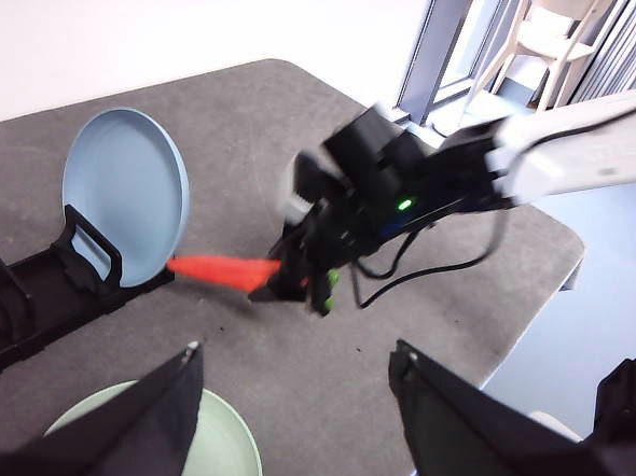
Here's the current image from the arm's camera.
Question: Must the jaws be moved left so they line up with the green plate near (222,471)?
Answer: yes

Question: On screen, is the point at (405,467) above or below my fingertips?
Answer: below

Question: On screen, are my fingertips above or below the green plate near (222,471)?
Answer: above

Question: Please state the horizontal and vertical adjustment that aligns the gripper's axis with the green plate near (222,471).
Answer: left by 7.2 centimetres / down by 27.5 centimetres

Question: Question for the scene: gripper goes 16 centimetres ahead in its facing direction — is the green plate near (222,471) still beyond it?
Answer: yes

